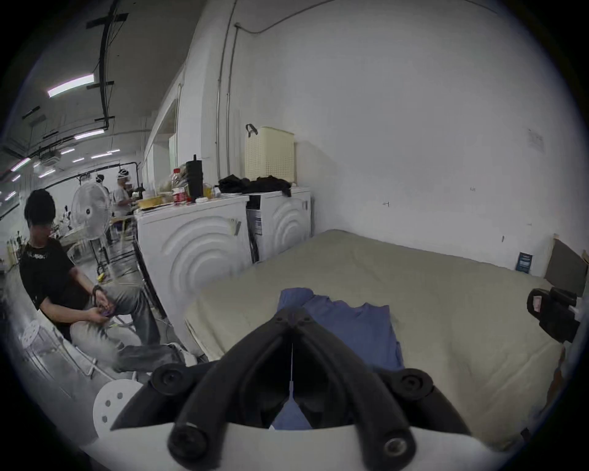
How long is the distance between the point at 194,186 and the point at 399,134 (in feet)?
4.394

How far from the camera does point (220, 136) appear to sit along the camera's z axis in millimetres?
1481

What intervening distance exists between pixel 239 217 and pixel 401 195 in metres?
1.083

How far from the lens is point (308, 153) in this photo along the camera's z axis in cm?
144.4

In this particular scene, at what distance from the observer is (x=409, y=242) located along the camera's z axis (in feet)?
3.608

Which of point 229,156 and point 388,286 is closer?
point 388,286

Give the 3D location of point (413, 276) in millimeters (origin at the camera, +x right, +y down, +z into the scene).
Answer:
(560, 191, 686)

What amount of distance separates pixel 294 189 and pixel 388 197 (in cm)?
69.5

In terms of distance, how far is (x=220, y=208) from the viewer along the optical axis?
0.768m

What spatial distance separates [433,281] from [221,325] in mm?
894

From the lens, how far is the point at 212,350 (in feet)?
1.368

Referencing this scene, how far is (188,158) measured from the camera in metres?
1.565

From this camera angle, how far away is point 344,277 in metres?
0.734

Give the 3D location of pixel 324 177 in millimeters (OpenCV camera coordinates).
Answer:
(254, -501, 1419)

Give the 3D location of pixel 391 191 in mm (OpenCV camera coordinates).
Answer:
(696, -325, 1112)

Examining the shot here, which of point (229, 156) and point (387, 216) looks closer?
point (387, 216)

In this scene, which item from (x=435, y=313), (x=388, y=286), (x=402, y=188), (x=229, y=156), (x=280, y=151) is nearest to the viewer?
(x=435, y=313)

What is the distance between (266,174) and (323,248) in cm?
69.4

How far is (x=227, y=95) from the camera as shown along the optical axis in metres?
1.375

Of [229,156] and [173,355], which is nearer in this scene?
[173,355]

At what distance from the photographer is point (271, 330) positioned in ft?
0.271

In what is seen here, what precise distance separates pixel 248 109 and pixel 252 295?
199.3 cm

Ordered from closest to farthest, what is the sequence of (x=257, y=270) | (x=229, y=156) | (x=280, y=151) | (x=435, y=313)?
1. (x=435, y=313)
2. (x=257, y=270)
3. (x=280, y=151)
4. (x=229, y=156)
